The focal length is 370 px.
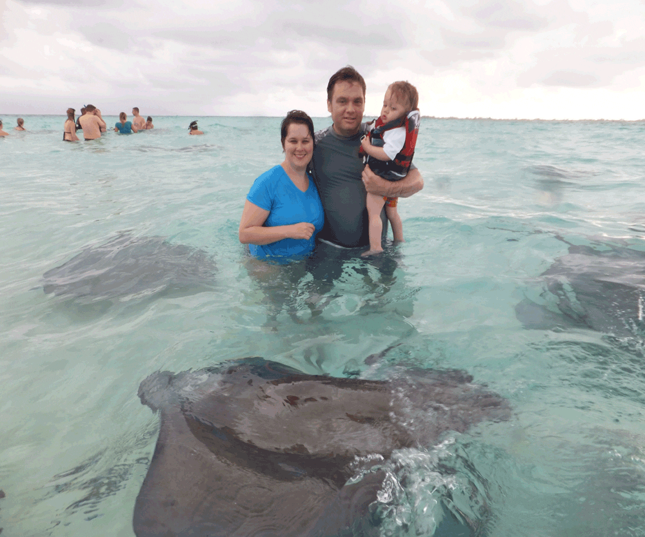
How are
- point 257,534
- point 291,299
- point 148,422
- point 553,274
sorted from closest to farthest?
point 257,534
point 148,422
point 291,299
point 553,274

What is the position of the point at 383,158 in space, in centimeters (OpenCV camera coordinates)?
(67, -121, 408)

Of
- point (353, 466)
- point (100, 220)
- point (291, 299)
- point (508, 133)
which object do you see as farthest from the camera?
point (508, 133)

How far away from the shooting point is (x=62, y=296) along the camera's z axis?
4480mm

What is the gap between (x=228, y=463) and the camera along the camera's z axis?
6.28ft

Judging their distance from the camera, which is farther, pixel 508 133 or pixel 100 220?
pixel 508 133

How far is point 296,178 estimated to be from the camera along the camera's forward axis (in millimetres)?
4094

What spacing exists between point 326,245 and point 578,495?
11.3ft

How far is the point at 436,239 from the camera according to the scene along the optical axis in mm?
6473

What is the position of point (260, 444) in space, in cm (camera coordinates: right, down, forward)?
(-34, 97, 207)

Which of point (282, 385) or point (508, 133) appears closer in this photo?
point (282, 385)

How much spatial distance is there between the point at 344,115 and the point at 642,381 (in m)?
3.60

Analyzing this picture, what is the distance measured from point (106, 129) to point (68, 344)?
92.8 ft

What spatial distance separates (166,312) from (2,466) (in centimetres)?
194

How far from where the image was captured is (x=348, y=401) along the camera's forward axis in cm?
246

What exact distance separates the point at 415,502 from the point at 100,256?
18.1 ft

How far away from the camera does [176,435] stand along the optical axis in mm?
2043

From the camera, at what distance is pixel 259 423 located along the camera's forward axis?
221cm

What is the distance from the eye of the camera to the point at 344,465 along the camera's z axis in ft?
6.56

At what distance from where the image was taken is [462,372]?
9.84 feet

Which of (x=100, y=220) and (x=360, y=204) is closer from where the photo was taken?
(x=360, y=204)

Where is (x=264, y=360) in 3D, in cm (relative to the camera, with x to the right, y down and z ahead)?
(-46, 73, 296)

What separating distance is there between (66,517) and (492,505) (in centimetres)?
219
